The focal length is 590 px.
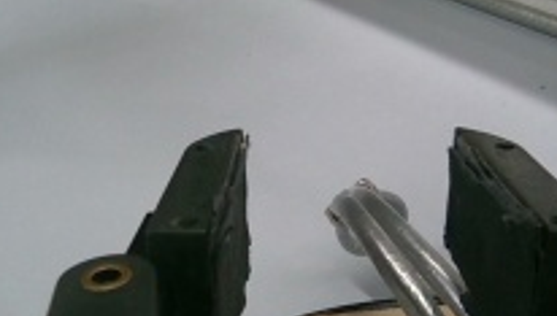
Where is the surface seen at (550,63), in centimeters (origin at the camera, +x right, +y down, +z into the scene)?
(13.0, -4.5, 27.5)

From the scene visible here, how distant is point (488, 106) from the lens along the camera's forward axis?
26.2 cm

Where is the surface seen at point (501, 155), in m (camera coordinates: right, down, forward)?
(0.035, 0.000, 0.090)

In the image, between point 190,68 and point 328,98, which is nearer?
point 328,98

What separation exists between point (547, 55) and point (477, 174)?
22.1 centimetres

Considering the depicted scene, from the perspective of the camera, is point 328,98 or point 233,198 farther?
point 328,98

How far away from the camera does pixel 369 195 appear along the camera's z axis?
14.3 cm

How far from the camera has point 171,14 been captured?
0.368m

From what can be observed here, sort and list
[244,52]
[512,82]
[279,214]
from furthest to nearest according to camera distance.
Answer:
[244,52] > [512,82] > [279,214]

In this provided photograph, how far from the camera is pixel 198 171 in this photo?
9.1cm

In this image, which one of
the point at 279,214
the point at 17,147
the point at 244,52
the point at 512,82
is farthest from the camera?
the point at 244,52

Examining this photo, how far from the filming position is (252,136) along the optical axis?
0.274 m

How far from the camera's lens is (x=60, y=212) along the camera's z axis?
0.857ft

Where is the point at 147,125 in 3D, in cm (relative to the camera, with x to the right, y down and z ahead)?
(-6.4, -1.6, 29.3)

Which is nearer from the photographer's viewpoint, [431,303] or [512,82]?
[431,303]

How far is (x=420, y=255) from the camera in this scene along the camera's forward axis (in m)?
0.100

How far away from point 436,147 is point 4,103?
0.766 ft

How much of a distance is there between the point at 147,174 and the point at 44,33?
0.166 metres

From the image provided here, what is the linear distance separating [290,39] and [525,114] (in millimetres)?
134

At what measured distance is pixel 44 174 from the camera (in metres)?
0.280

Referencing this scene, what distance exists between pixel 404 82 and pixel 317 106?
0.145ft

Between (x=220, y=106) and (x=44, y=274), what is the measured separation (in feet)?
0.366

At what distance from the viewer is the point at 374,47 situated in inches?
12.12
